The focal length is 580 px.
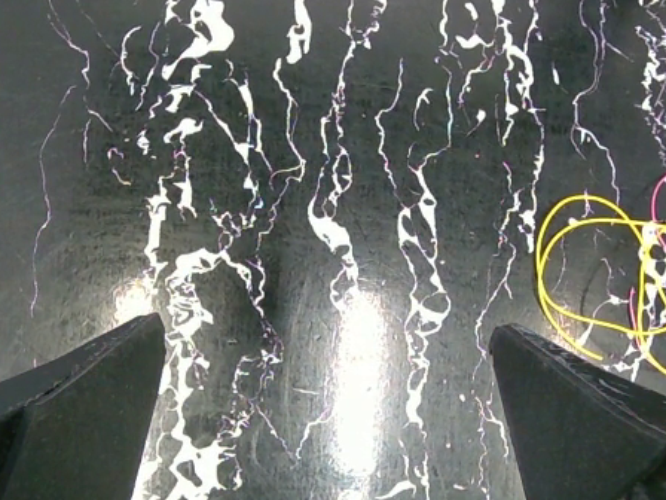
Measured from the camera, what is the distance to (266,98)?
13.63 inches

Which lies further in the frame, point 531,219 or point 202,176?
point 531,219

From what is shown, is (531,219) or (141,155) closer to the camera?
(141,155)

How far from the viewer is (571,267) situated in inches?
14.50

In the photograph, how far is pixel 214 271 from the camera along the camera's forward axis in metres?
0.335

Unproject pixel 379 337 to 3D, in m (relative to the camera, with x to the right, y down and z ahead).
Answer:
(0.028, 0.052, 0.347)

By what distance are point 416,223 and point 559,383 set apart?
0.254 m

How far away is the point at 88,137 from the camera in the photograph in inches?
12.96

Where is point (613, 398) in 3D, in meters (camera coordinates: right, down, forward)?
(0.045, 0.024, 0.092)

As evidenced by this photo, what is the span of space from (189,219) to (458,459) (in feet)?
0.708

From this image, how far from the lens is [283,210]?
13.52 inches

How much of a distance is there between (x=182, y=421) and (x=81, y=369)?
0.786 ft

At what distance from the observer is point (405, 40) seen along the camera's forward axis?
36.2 cm

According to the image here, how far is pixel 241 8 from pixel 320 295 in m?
0.177

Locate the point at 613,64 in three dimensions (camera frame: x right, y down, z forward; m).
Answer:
(0.186, -0.123, 0.383)

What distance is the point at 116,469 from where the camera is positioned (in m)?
0.116

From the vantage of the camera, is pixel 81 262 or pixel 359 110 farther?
pixel 359 110

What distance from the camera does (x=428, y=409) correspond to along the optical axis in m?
0.349

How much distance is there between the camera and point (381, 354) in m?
0.346

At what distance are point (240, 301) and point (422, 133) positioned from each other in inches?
5.96

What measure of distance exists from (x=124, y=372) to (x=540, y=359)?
0.085 metres
